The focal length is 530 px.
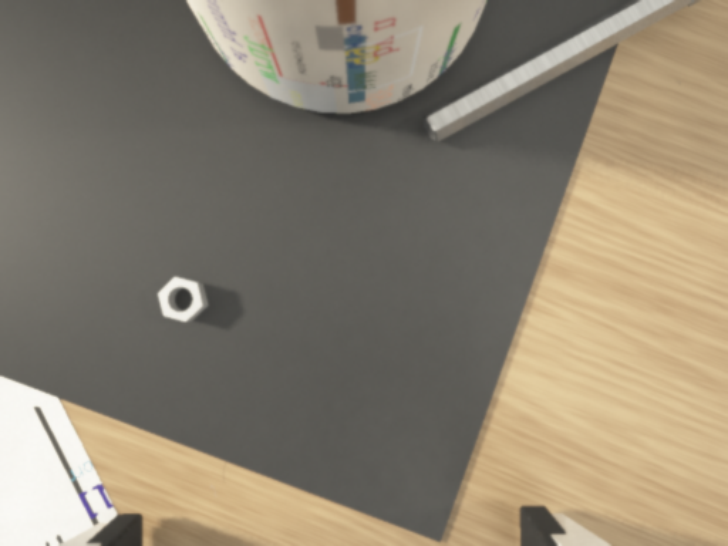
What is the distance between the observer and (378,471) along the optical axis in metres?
0.132

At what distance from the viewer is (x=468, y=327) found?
0.438ft

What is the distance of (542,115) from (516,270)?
40 mm

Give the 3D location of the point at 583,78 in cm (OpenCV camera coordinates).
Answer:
(5.6, -5.0, 13.7)

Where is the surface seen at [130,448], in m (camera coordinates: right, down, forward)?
(-0.058, 0.044, 0.133)

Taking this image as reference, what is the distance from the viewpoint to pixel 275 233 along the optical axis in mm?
134

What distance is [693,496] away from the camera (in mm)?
133

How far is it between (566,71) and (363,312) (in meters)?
0.081

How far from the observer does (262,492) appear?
0.132 m

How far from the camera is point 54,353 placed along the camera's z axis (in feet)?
0.436

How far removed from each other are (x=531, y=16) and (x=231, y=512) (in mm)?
147

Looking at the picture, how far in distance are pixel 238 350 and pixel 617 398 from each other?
9.6 cm

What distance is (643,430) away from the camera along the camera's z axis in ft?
0.438

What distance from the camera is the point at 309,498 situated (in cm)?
13.2
